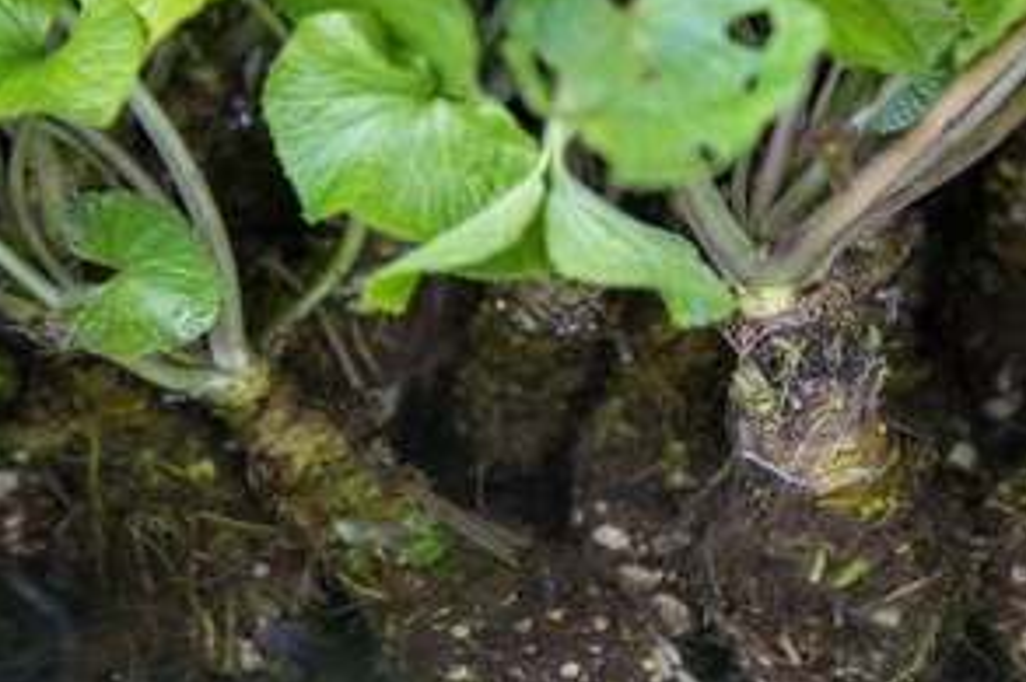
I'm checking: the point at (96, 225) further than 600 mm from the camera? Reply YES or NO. YES
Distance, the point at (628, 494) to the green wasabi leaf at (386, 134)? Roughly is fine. 261 mm
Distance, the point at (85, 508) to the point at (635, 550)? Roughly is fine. 197 mm
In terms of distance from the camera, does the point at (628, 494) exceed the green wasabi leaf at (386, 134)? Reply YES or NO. YES
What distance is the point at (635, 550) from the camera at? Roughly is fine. 983 mm
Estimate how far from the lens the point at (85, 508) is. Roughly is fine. 1027 mm
